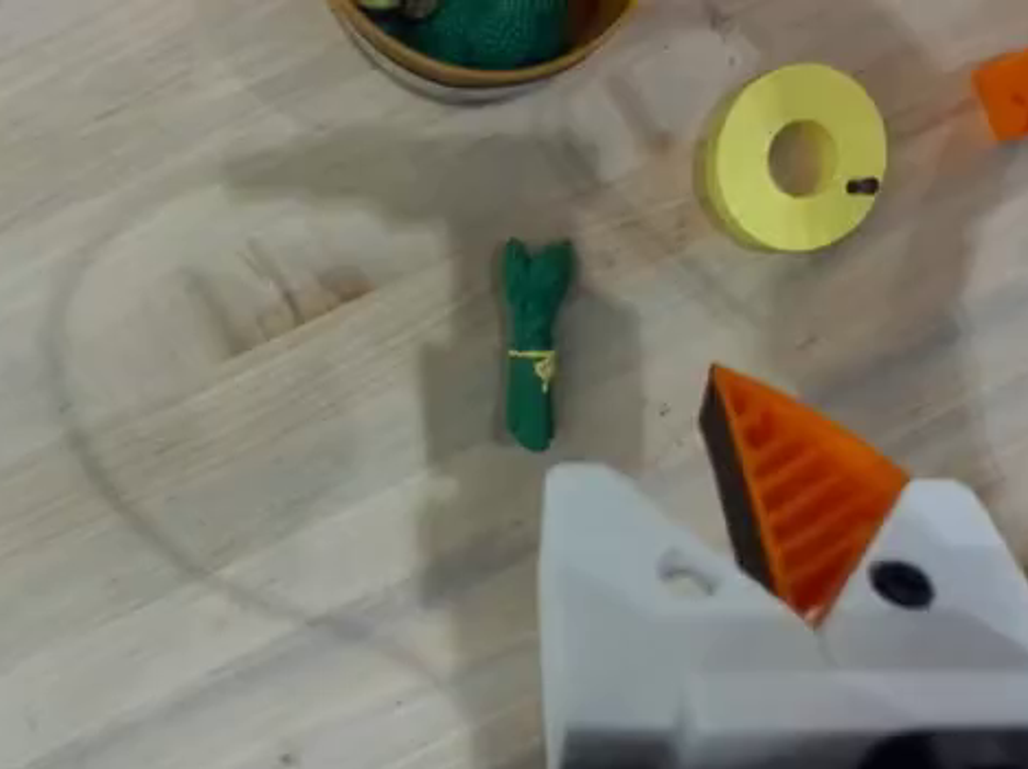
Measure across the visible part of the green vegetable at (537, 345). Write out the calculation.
Physical size ≈ 10.1 cm
Edge pixels: (537, 248), (537, 450)
Size in pixels = 450 - 248 = 202 px
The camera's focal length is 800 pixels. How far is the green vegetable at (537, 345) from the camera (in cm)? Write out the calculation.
Distance = focal length * physical size / size in pixels = 800 * 10.1 / 202 = 40.0 cm
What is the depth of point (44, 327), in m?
0.37
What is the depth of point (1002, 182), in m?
0.44
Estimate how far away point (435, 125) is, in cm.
39.3
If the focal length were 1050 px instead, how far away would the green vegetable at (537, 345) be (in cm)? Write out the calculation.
Distance = focal length * physical size / size in pixels = 1050 * 10.1 / 202 = 52.5 cm
